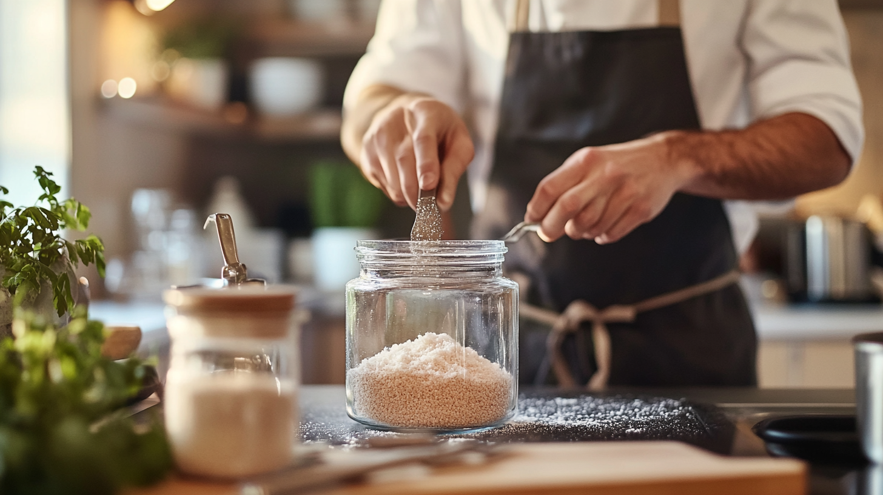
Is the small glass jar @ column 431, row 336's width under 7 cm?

No

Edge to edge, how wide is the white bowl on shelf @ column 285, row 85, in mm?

I'd estimate 157 mm.

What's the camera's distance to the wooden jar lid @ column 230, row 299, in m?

Approximately 0.770 m.

